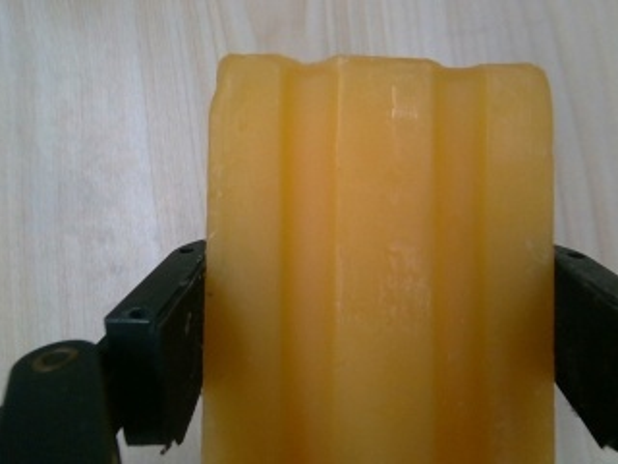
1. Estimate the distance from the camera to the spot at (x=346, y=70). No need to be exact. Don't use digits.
Seventy-three millimetres.
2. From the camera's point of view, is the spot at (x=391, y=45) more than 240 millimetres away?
No.
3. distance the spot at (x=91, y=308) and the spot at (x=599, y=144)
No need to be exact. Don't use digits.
Two hundred twenty-four millimetres.
